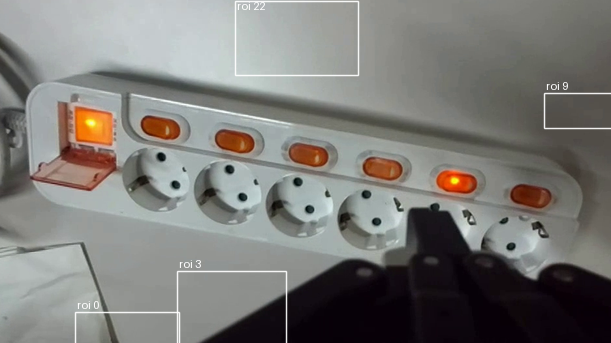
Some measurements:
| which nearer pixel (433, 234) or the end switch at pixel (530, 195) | Pixel (433, 234). |
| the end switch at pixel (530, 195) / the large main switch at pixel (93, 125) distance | 251 mm. |
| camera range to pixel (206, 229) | 290 mm. |
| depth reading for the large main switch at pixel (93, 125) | 285 mm. |
